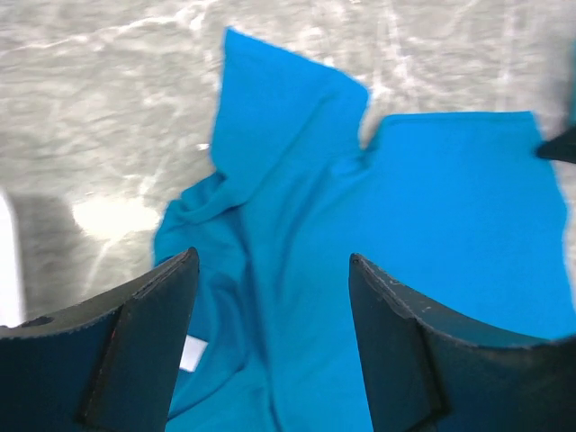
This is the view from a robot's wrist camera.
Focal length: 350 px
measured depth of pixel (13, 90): 11 in
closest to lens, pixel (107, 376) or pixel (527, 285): pixel (107, 376)
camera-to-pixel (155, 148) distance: 12 in
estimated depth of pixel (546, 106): 20 in
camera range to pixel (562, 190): 20 in
